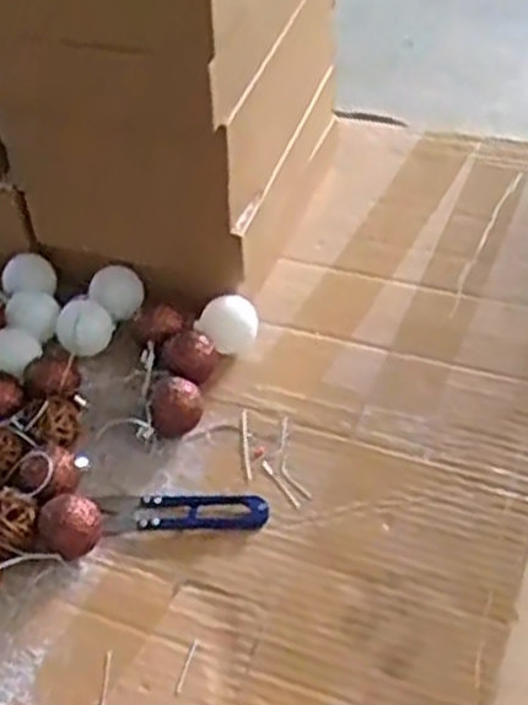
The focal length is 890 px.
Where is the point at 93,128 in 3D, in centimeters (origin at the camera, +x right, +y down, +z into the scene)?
(-10.7, -13.6, 58.0)

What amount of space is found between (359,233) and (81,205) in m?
0.233

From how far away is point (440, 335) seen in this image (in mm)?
661

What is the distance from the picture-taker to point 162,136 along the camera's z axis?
56.2 centimetres

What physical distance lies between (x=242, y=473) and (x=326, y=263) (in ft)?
0.711

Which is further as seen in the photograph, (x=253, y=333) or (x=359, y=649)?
(x=253, y=333)

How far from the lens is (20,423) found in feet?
1.863

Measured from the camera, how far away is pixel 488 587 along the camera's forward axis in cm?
51.1

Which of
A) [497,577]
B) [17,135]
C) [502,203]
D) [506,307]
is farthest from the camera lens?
[502,203]

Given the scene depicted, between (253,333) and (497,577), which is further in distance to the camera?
(253,333)

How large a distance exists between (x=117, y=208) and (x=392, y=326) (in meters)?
0.210

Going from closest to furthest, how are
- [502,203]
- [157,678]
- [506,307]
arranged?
1. [157,678]
2. [506,307]
3. [502,203]

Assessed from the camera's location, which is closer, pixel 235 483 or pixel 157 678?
pixel 157 678

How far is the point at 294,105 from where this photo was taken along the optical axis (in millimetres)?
737

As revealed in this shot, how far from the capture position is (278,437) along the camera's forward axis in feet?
1.932

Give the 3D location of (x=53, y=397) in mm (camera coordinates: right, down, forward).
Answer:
(-140, 30, 588)

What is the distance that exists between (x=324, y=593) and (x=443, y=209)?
1.147 feet

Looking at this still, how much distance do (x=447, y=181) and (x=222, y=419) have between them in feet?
0.980

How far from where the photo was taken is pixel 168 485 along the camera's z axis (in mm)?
561

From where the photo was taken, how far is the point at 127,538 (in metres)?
0.533

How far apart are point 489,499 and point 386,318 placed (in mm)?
167

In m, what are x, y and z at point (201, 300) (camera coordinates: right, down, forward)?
(-0.046, -0.036, 0.665)

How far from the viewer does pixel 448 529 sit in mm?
540
